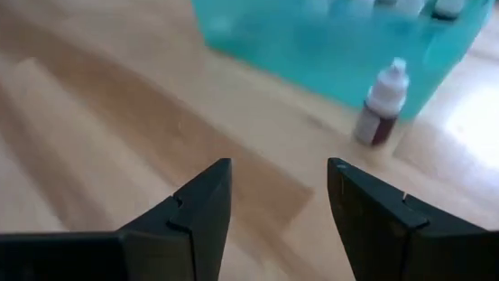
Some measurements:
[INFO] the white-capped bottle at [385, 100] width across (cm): 1.7
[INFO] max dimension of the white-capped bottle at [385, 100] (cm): 4.9
